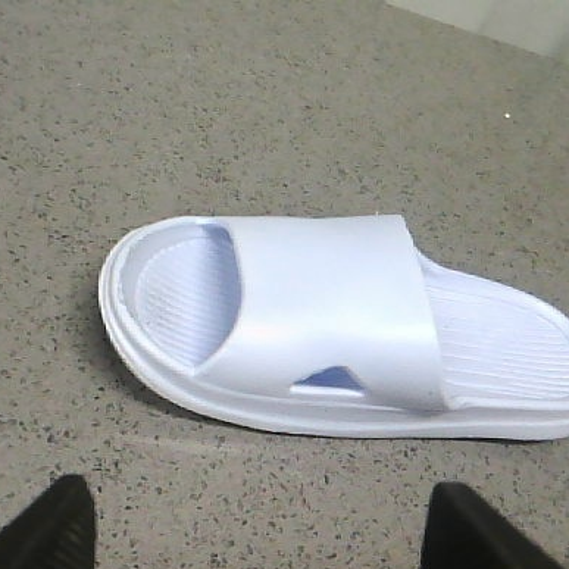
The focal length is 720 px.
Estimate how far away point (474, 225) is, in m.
0.434
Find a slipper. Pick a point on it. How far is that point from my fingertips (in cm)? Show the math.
Where the fingertips would meet: pixel (264, 529), depth ≈ 11.6 cm
Slipper: pixel (316, 327), depth ≈ 27.2 cm
Ahead = object depth - fingertip depth = 27.2 - 11.6 = 15.6 cm
Right of the fingertips ≈ 1.9 cm
Down from the fingertips ≈ -3.2 cm
Total distance = √(ahead² + right² + down²) = √(15.6² + 1.9² + (-3.2)²) = 16.0 cm
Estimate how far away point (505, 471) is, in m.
0.328
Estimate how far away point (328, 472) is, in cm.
29.1
